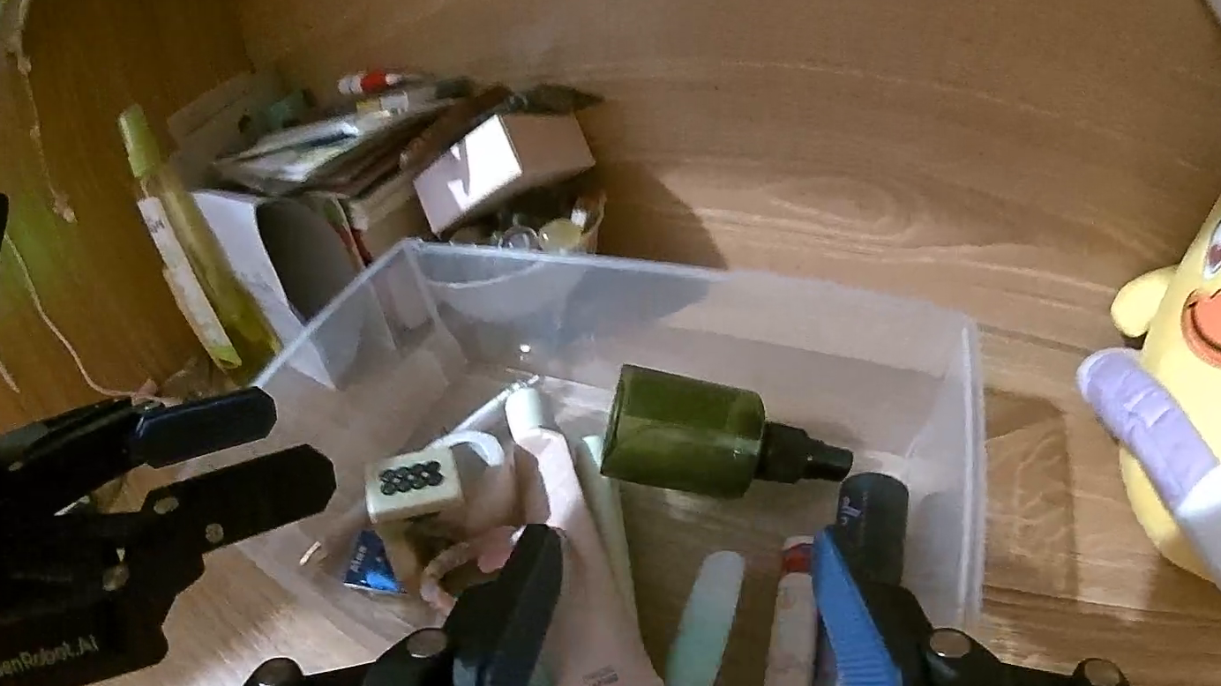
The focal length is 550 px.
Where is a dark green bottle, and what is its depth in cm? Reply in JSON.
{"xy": [676, 433], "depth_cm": 18.7}
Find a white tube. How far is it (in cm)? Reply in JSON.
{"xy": [603, 672], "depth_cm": 14.4}
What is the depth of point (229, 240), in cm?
22.8
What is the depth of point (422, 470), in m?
0.173
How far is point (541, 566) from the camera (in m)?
0.099
